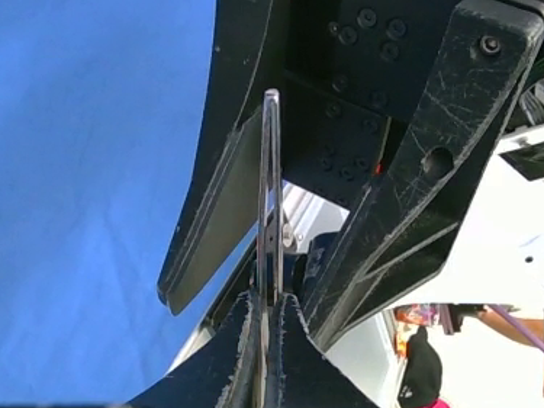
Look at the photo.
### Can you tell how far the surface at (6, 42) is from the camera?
39.3 cm.

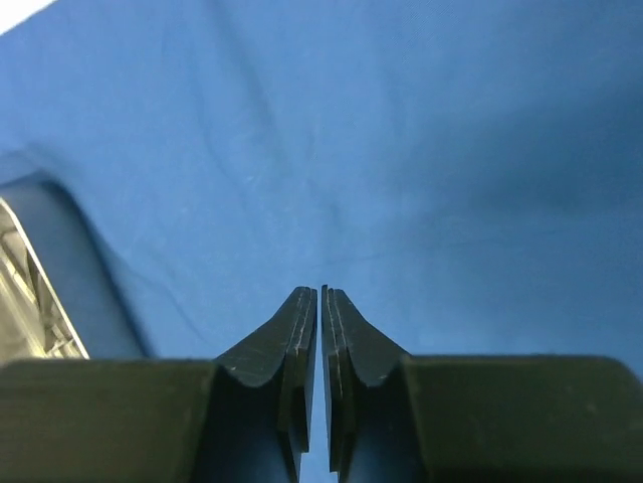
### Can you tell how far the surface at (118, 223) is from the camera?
26.6 cm.

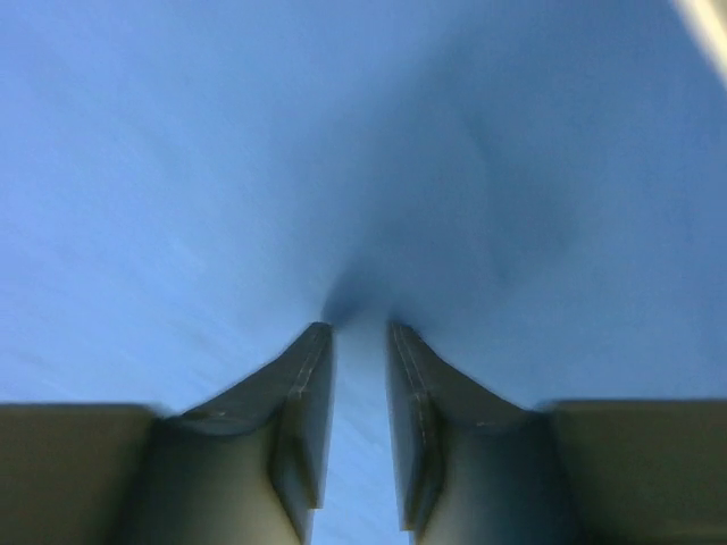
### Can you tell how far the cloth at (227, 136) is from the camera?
14.6 cm.

